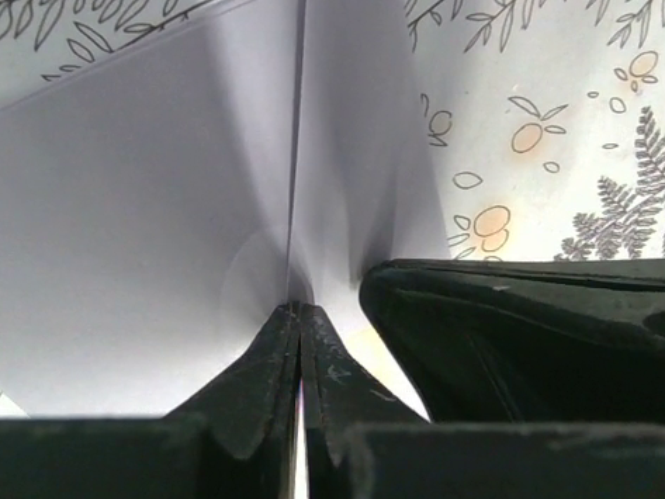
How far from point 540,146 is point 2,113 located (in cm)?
12.0

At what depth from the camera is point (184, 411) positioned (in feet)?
0.27

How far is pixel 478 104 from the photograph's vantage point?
0.449 feet

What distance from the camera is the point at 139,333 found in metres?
0.14

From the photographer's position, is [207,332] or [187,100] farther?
[207,332]

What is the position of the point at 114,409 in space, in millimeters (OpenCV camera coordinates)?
(-54, 39, 147)

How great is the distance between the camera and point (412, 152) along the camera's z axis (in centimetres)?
13.7

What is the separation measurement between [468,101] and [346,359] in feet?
0.22

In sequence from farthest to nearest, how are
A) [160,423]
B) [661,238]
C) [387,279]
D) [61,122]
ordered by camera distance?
[661,238] > [387,279] > [61,122] > [160,423]

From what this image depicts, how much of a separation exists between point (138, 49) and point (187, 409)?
0.06 m

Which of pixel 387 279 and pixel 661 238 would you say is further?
pixel 661 238

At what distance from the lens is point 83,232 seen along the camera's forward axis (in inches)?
4.59

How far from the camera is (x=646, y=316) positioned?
0.09m

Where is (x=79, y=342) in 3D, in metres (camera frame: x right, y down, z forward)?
(-0.056, 0.021, 0.132)

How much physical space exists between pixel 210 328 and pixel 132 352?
1.9 cm

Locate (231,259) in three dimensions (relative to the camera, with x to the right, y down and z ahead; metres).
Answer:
(-0.023, 0.002, 0.134)

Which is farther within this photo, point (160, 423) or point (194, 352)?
point (194, 352)

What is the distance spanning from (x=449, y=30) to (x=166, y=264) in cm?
7.6

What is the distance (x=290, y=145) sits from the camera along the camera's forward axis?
12.3 centimetres

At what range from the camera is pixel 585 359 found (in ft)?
0.32

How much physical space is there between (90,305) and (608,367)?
0.10 m

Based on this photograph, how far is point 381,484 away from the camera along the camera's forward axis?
32mm

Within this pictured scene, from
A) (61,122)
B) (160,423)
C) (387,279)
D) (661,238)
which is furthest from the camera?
(661,238)
